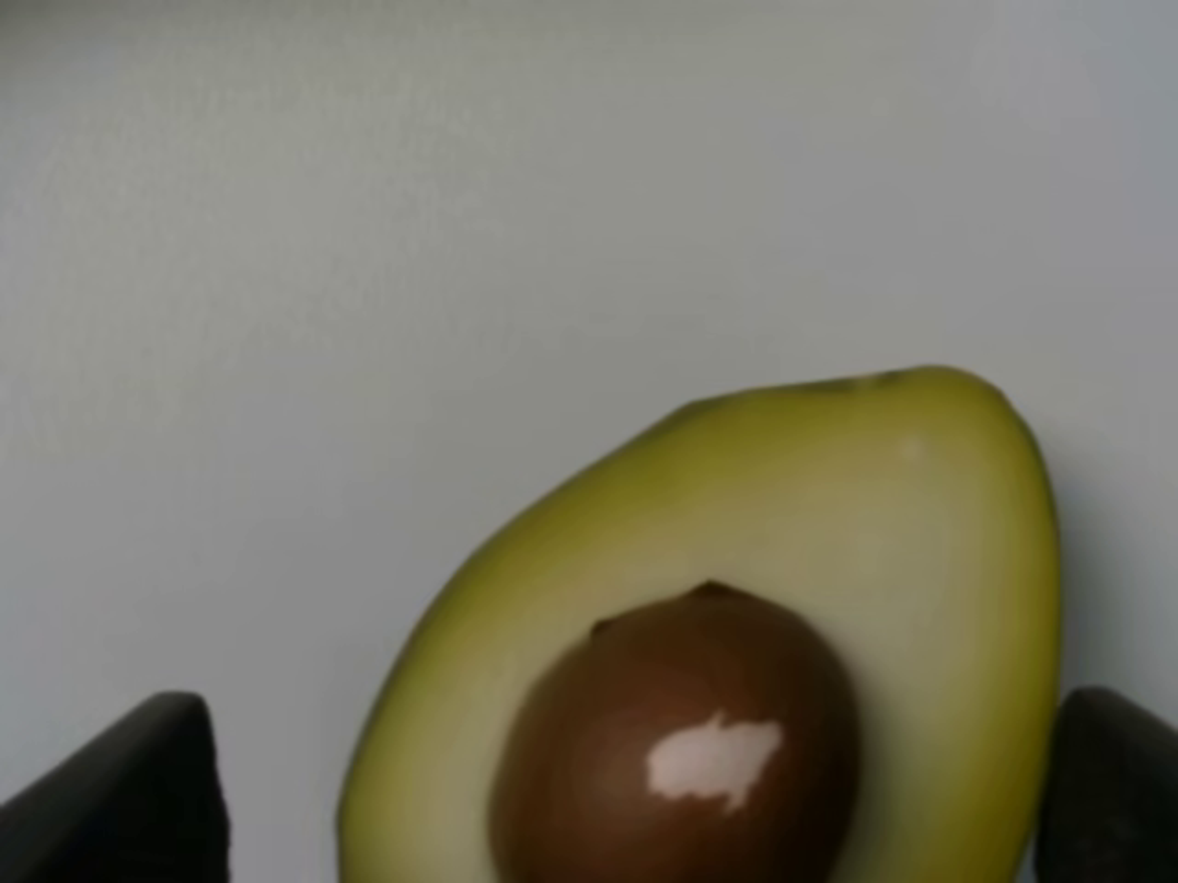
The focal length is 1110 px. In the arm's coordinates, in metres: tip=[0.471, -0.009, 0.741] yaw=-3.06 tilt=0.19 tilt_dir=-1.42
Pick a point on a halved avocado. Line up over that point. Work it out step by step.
Halved avocado: at (775, 606)
Going straight down, the gripper lands at: (628, 733)
Offset right in the picture: about 0.014 m
Offset up in the picture: about 0.015 m
Picture right, in the arm's axes = (cos(yaw), sin(yaw)) = (cos(-3.06), sin(-3.06)) = (-0.997, -0.082)
Picture up, in the arm's axes = (-sin(yaw), cos(yaw)) = (0.082, -0.997)
Move = offset right * picture right + offset up * picture up = 0.014 * (-0.997, -0.082) + 0.015 * (0.082, -0.997) = (-0.013, -0.016) m
New position = tip + move = (0.471, -0.009) + (-0.013, -0.016) = (0.458, -0.025) m
Length of the move = sqrt((-0.013)^2 + (-0.016)^2) = 0.021 m
Lined up already (within 0.02 m)? 0.021 >= 0.02, so no
